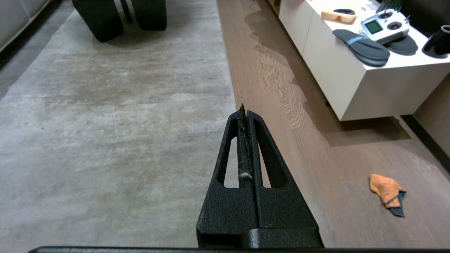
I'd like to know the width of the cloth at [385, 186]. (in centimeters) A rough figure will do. Approx. 10 cm
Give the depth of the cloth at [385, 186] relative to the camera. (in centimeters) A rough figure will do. Approx. 93 cm
